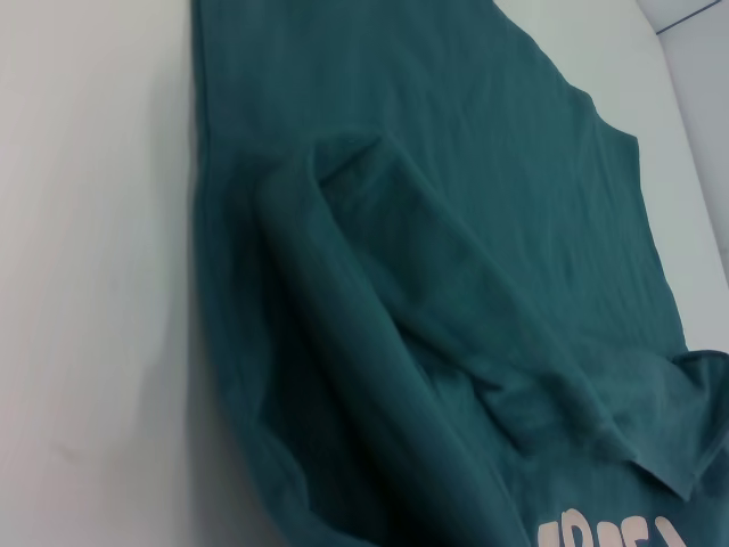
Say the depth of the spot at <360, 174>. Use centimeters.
27.1
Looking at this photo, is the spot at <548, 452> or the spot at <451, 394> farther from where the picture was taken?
spot at <548, 452>
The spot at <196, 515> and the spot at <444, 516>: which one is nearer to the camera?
spot at <196, 515>
